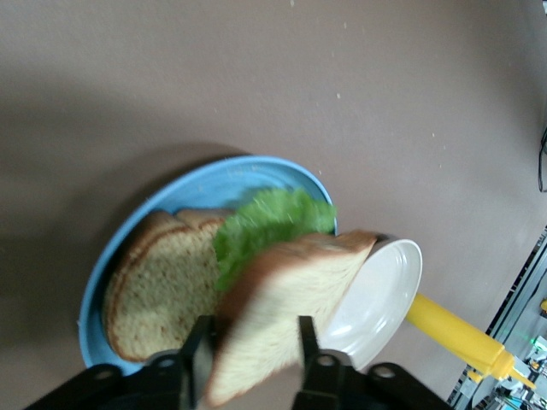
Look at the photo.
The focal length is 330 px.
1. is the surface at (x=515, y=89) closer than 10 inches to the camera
No
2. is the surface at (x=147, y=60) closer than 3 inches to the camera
No
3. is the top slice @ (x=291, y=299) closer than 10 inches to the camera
Yes
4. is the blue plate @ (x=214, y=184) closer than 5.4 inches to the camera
No
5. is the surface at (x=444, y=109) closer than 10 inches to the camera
No
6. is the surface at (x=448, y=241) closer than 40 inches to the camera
Yes
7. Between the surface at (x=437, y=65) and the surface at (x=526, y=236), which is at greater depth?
The surface at (x=526, y=236)
